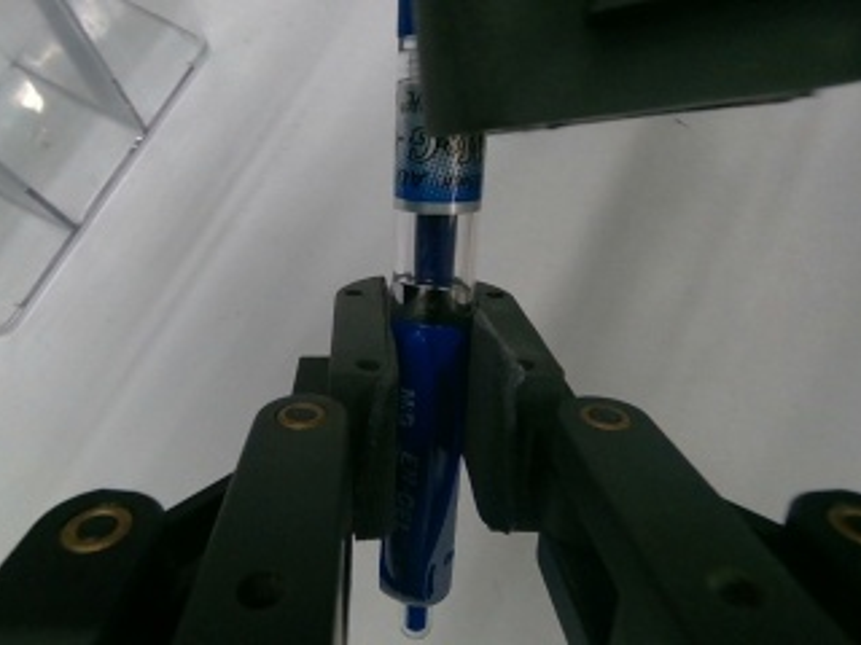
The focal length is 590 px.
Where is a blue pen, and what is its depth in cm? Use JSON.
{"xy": [437, 159], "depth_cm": 8.6}
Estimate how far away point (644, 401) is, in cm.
19.0
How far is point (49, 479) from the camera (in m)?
0.18
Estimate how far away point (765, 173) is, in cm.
21.0
